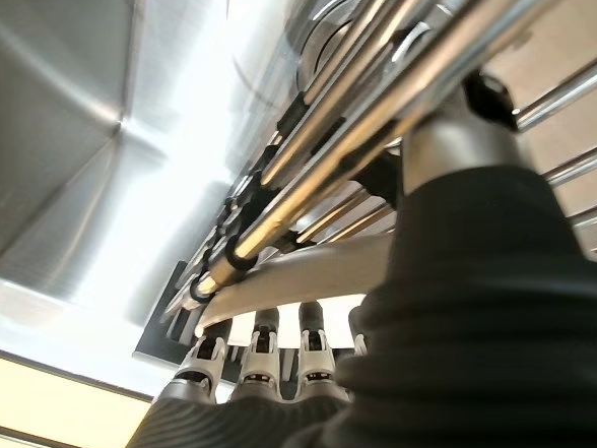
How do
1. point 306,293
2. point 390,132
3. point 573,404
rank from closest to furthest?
point 573,404 → point 390,132 → point 306,293

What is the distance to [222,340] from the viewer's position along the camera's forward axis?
11.1 centimetres

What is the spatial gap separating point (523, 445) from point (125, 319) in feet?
0.976

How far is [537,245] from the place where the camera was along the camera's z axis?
0.049m

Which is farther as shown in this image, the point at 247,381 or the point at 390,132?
the point at 247,381

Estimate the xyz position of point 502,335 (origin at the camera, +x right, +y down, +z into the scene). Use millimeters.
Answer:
(29, 16, 45)

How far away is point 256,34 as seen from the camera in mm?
245

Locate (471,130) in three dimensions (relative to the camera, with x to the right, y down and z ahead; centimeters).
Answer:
(3.3, -1.8, 6.1)

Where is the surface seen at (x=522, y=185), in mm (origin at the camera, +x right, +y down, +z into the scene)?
(38, -6, 54)

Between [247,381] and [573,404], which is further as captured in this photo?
[247,381]

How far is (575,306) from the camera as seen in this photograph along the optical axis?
0.143ft

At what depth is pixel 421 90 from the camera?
5.7 centimetres

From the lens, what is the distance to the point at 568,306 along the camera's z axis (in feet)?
0.143

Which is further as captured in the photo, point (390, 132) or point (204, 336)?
point (204, 336)

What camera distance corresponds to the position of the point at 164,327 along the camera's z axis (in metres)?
0.255

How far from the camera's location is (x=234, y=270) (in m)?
0.102

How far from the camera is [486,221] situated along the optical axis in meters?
0.053

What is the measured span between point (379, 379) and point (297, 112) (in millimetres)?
104

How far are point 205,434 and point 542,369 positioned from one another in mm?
64

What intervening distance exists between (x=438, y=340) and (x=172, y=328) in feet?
0.832

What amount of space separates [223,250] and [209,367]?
1.51 inches

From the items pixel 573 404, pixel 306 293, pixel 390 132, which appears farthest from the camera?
pixel 306 293
